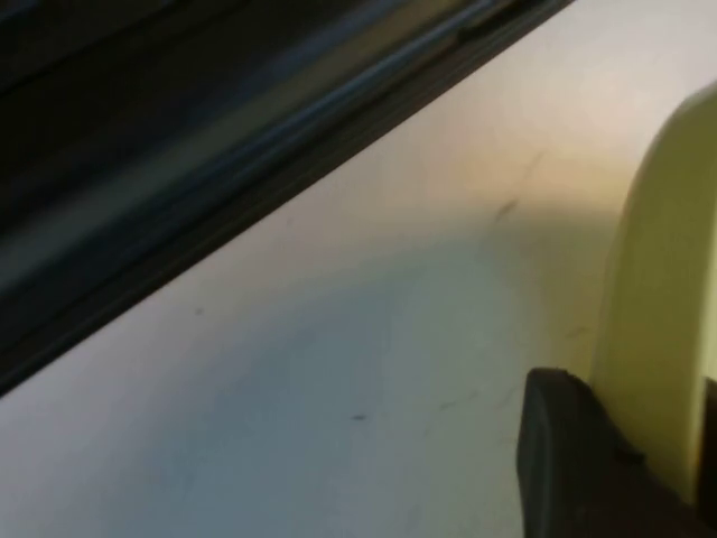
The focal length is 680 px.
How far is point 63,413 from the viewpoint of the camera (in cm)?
14.6

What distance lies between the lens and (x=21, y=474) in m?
0.142

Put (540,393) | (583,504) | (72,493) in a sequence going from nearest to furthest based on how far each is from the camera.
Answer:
(583,504), (540,393), (72,493)

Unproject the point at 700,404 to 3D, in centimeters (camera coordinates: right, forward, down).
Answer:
(4.7, 9.2, 1.7)

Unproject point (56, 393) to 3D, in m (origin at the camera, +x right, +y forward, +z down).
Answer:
(-0.063, 0.146, 0.025)

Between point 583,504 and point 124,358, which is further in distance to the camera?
point 124,358

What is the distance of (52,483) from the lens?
14.3 cm

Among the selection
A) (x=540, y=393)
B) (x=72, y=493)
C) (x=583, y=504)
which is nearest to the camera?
(x=583, y=504)

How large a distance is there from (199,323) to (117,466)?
35mm

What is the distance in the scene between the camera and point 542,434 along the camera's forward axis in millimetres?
94

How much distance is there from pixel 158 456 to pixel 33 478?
0.025 m

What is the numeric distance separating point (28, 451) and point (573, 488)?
11.4 centimetres

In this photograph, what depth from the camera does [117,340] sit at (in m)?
0.152

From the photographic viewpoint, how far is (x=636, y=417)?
9.7 centimetres

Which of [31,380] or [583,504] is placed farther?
[31,380]

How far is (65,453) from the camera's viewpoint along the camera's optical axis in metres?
0.145

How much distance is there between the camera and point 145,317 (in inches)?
6.09

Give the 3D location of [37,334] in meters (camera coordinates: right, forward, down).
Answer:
(-0.067, 0.146, 0.012)

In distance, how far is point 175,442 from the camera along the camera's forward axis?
0.152 metres

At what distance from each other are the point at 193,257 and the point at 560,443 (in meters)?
0.099

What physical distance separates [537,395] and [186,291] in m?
0.087

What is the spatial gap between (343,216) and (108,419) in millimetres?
74

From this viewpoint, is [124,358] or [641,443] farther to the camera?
[124,358]
